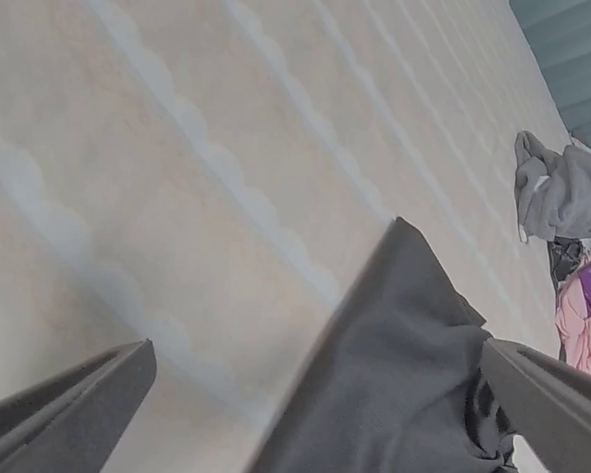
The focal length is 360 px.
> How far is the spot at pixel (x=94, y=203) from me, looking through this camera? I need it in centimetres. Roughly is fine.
Approximately 13 cm
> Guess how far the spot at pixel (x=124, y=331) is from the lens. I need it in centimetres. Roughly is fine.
Approximately 14 cm
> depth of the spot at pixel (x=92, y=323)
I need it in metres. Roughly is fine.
Approximately 0.13 m
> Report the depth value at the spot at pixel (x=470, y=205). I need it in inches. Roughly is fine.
Approximately 14 in
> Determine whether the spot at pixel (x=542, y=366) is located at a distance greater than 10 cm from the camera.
Nope
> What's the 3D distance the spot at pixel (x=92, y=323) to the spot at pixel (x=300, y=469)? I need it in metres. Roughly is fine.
Approximately 0.12 m
